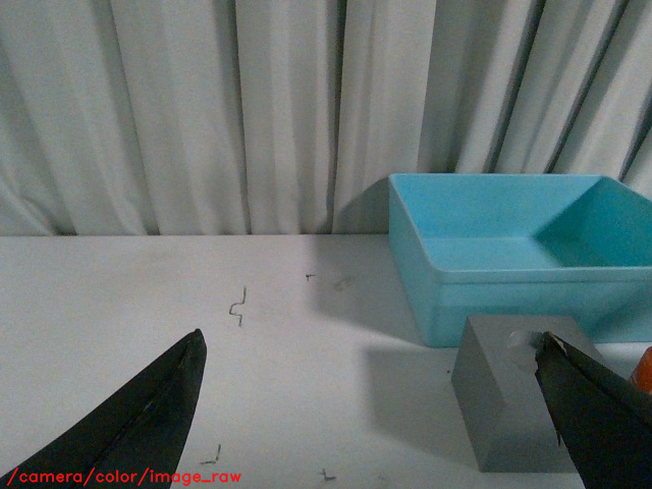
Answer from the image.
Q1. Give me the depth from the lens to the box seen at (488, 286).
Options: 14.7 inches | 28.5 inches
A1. 14.7 inches

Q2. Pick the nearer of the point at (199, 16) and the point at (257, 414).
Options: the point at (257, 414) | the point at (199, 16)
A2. the point at (257, 414)

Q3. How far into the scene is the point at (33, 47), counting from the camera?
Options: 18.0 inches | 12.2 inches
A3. 18.0 inches

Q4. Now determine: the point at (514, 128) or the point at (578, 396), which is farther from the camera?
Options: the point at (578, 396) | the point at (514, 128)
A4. the point at (514, 128)

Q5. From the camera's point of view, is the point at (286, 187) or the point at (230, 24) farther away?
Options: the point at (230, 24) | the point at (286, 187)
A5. the point at (286, 187)

